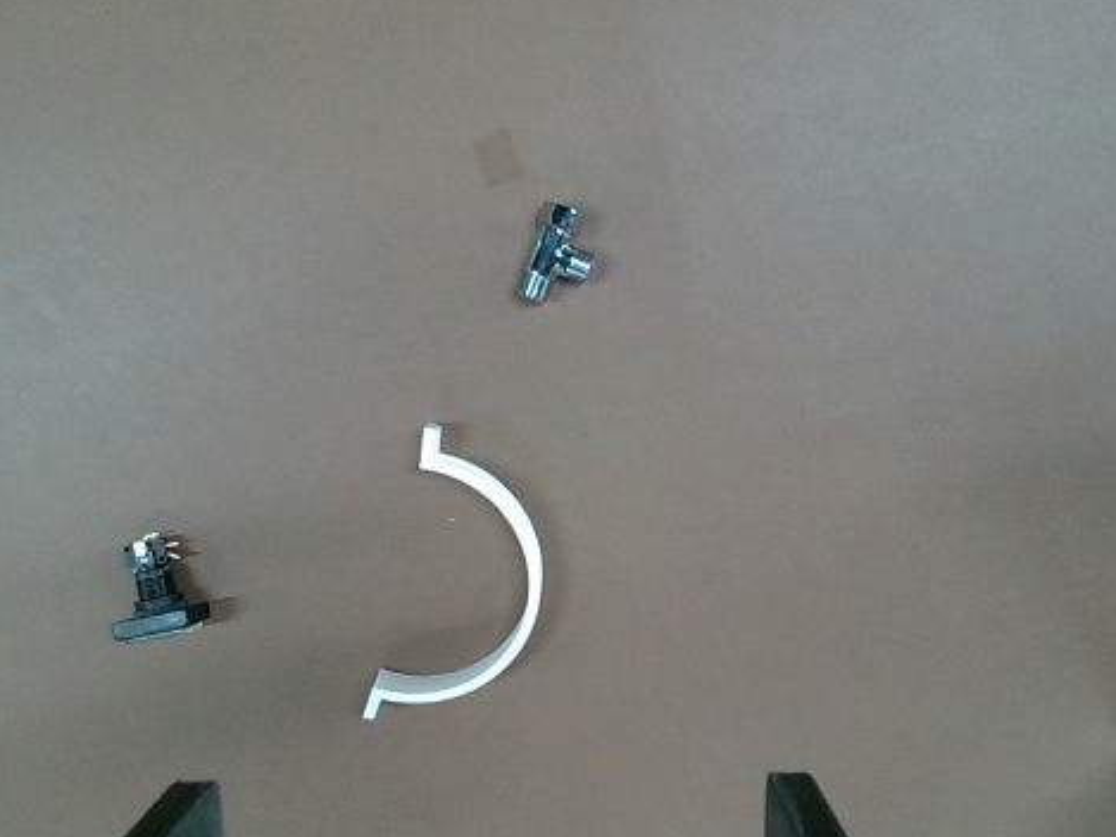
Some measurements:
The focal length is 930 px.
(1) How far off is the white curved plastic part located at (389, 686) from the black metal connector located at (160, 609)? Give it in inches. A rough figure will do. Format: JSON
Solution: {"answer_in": 6}
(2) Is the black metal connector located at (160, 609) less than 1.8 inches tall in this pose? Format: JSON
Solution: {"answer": true}
